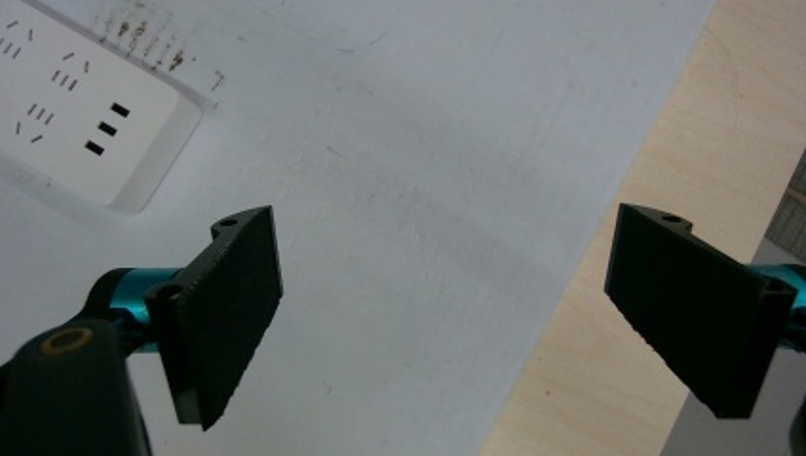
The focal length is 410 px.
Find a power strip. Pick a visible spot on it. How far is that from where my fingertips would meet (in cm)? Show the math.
Where the fingertips would meet: at (435, 251), depth ≈ 11.2 cm
Power strip: at (99, 122), depth ≈ 25.3 cm
Ahead = object depth - fingertip depth = 25.3 - 11.2 = 14.1 cm
Right of the fingertips ≈ -19.6 cm
Down from the fingertips ≈ -7.1 cm
Distance = sqrt(ahead^2 + right^2 + down^2) = sqrt(14.1^2 + (-19.6)^2 + (-7.1)^2) = 25.2 cm
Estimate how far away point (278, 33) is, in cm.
29.1
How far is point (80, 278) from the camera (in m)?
0.271
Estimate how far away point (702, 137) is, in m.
0.296
